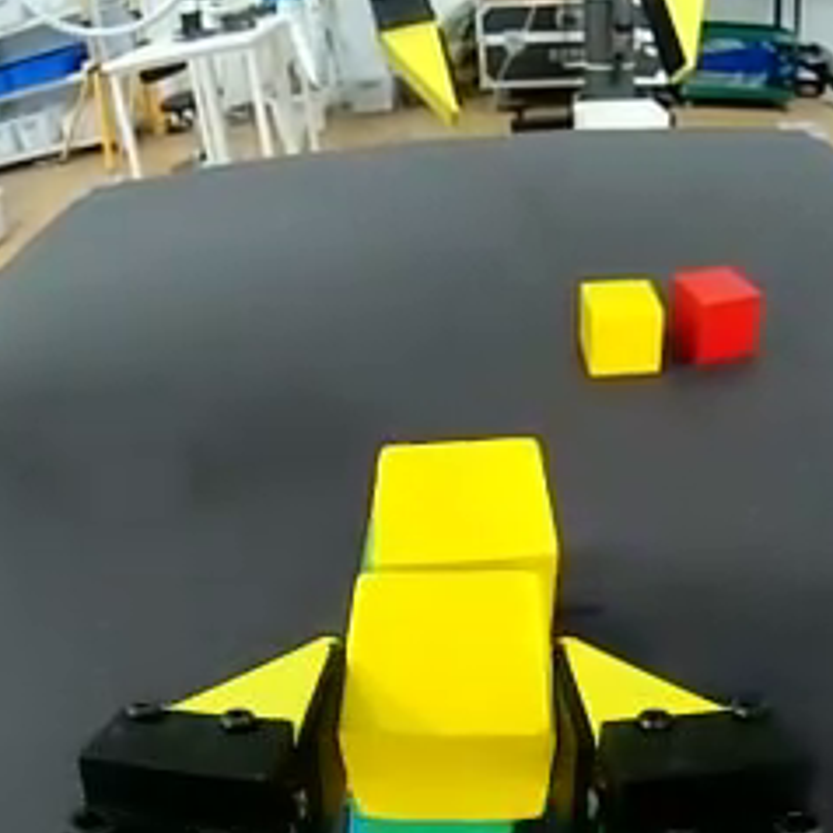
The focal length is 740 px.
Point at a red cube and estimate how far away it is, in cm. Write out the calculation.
Pixel: (712, 302)
Endpoints: (715, 271), (715, 362)
Size in the image = 362 - 271 = 91 px
Actual size ~ 4.0 cm
Distance = focal length * actual size / size in the image = 740 * 4.0 / 91 = 32.5 cm
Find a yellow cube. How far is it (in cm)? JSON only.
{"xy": [446, 652], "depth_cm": 9.5}
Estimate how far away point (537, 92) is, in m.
3.548
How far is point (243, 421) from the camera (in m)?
0.300
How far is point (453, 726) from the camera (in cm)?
8.5
